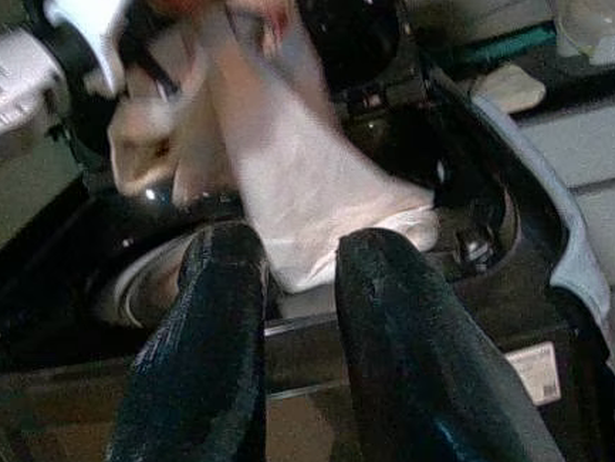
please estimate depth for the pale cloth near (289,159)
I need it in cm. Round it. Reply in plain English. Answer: Along the camera's viewing axis, the pale cloth near (289,159) is 49 centimetres out.
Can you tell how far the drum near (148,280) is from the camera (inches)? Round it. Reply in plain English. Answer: The range from the camera to the drum near (148,280) is 28 inches.
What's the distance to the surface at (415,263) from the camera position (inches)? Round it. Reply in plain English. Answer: In this image, the depth of the surface at (415,263) is roughly 3 inches.
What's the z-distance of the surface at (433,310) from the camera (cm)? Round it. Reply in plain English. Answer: The surface at (433,310) has a depth from the camera of 7 centimetres.
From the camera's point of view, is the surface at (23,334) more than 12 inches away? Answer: yes
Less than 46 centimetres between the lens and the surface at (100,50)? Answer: yes
